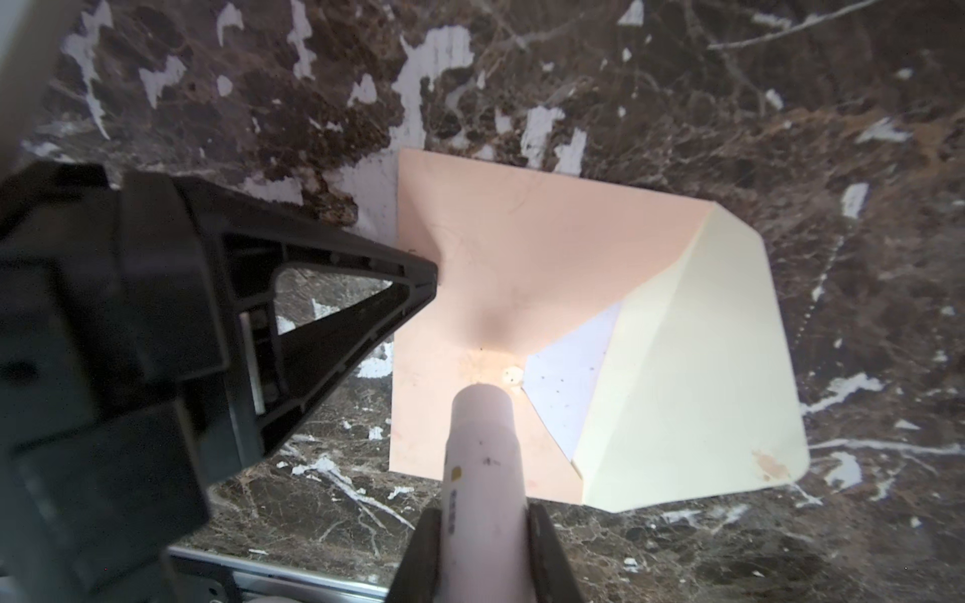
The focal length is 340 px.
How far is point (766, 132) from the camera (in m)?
0.108
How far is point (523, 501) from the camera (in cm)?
9.1
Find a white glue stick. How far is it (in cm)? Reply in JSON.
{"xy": [484, 554], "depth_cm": 7.6}
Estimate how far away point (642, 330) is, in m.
0.140
